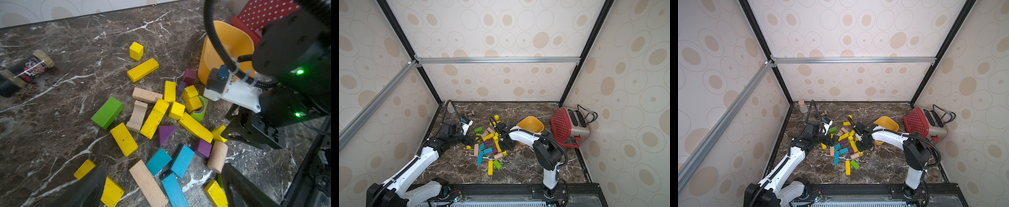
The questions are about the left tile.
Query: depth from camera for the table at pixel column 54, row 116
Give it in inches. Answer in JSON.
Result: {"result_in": 9.6}
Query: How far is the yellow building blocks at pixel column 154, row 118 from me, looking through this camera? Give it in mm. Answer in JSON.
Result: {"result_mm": 268}
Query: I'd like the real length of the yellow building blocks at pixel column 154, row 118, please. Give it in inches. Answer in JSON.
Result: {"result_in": 3.5}
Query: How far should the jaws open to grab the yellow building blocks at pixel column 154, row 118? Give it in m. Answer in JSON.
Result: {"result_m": 0.030}
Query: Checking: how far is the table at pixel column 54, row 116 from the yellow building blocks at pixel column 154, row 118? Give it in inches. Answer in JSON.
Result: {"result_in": 8.4}
